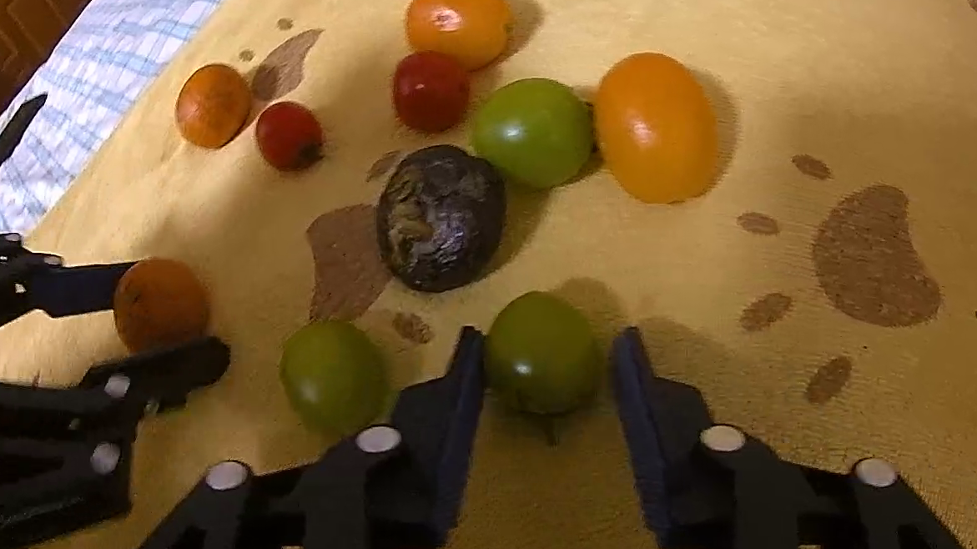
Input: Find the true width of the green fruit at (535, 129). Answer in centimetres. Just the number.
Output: 3.3
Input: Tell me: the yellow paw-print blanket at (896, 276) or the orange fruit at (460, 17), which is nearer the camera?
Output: yellow paw-print blanket
